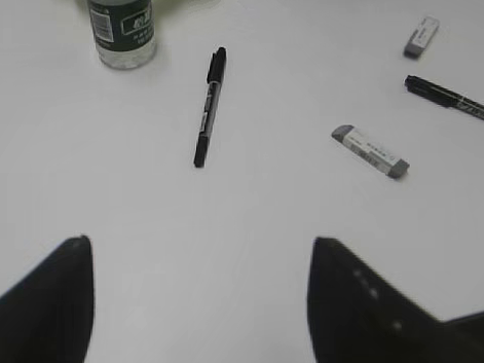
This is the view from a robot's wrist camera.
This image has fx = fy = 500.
> Would moving the gripper 50cm in its pointing direction leave it still before the eraser at (419, 40)? Format: JSON
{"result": false}
> Do you need to move left to be aligned with the eraser at (419, 40)? Format: JSON
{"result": false}
